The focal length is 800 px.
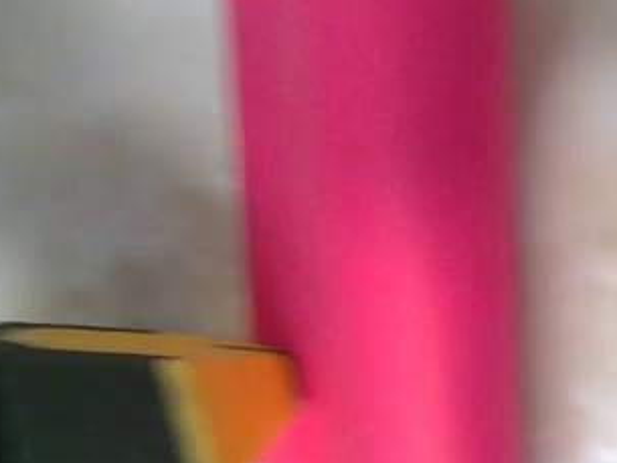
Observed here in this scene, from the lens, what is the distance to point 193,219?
0.699 ft

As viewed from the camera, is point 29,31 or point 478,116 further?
point 29,31

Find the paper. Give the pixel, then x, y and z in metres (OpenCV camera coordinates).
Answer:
[387,332], at (0.016, 0.020, 0.159)

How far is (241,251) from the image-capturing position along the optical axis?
8.06 inches

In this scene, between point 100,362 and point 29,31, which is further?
point 29,31

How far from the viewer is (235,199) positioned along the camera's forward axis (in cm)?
20.3

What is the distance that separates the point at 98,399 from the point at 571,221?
10.0 cm

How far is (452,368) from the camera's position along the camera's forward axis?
0.155 metres

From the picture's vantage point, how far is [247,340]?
0.686 ft

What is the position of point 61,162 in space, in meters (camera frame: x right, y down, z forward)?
(-0.071, -0.020, 0.240)

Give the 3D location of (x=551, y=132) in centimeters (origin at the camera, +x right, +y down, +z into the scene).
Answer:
(4.7, -1.9, 15.1)

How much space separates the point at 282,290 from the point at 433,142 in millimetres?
67

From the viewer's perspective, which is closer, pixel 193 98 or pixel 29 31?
pixel 193 98

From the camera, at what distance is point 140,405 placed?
0.545 feet

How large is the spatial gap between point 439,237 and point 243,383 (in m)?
0.061

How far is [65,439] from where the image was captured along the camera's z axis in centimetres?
16.2

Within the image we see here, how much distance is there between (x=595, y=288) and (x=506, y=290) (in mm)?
17

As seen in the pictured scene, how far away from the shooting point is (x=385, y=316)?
159 millimetres
